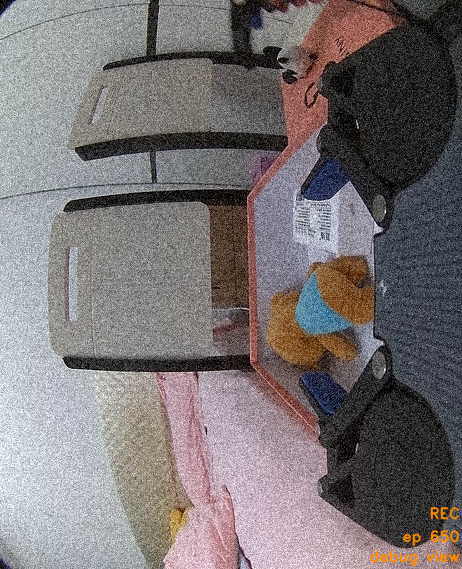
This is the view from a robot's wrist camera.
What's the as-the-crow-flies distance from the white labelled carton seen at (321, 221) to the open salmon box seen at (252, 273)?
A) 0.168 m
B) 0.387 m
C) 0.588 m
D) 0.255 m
A

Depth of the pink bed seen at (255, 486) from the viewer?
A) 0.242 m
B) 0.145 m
A

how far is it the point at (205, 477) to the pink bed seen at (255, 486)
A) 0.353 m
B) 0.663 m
B

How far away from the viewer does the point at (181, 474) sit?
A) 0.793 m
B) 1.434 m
A

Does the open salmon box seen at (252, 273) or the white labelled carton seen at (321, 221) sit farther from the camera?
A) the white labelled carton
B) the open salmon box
B

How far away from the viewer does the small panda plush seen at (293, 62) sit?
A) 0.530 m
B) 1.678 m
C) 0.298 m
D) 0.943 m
C

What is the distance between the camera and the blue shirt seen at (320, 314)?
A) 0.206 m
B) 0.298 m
B

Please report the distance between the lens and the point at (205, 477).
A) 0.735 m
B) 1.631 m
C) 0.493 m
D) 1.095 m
A

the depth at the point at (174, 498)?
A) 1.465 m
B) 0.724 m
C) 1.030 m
C

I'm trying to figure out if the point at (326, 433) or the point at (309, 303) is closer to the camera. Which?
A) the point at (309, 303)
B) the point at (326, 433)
B

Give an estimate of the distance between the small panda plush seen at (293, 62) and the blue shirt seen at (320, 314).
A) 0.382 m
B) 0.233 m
A

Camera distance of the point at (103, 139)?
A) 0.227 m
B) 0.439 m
B

